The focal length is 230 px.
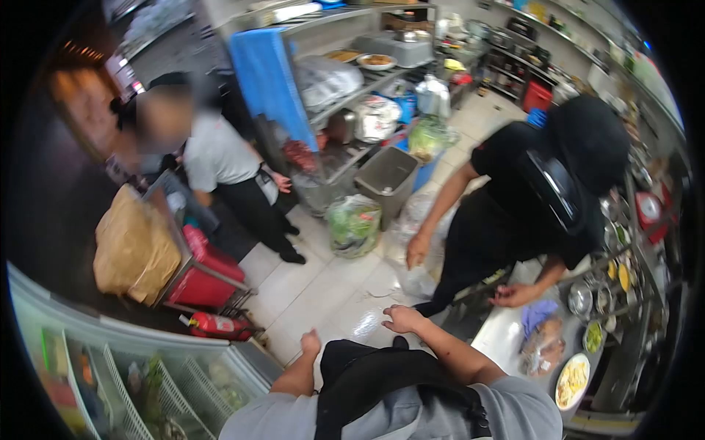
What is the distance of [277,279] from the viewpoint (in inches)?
63.94

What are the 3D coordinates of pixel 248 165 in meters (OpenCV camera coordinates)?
(-0.422, -0.257, 0.823)

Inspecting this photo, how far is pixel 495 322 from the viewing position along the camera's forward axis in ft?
2.14

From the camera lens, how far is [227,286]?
1.36 m

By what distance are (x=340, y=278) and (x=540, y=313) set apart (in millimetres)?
1290

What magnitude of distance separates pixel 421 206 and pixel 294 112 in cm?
95.7

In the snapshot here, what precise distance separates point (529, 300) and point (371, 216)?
1028 millimetres

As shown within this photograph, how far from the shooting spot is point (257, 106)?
3.234ft

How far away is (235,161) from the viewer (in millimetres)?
748

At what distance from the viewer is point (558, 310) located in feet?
1.85

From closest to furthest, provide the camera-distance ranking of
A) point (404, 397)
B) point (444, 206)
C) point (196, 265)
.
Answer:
point (404, 397)
point (444, 206)
point (196, 265)

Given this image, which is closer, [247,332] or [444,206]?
[444,206]

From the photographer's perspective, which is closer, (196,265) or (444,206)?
(444,206)

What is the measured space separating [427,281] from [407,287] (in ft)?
0.48

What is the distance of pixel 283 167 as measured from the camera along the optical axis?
143.7 centimetres

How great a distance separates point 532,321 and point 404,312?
0.55m

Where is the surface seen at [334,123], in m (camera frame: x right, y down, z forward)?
(-0.113, -0.643, 1.270)

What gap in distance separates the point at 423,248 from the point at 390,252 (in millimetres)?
887

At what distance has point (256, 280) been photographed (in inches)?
63.24

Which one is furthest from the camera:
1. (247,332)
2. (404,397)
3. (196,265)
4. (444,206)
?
(247,332)

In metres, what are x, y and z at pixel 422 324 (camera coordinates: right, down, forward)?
(0.186, 0.254, 0.544)

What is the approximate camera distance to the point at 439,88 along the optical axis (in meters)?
1.33
